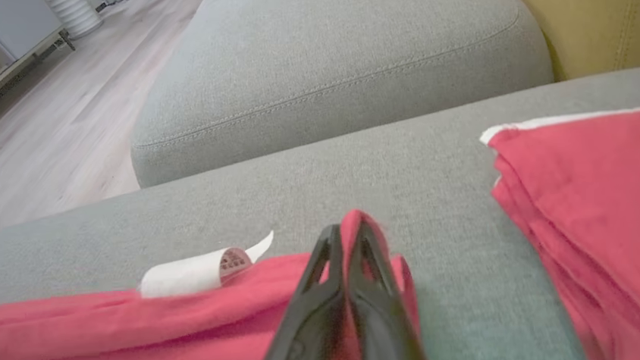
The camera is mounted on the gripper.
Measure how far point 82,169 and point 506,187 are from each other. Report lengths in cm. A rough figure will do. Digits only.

144

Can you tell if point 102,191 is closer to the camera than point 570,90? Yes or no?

no

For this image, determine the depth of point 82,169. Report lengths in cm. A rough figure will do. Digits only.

129

